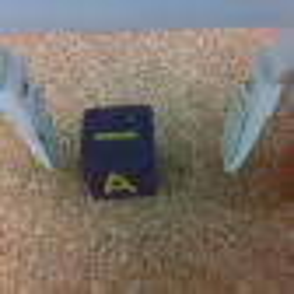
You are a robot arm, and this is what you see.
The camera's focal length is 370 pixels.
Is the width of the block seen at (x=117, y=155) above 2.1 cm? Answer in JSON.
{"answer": true}
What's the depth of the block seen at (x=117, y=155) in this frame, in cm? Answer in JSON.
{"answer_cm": 16.8}
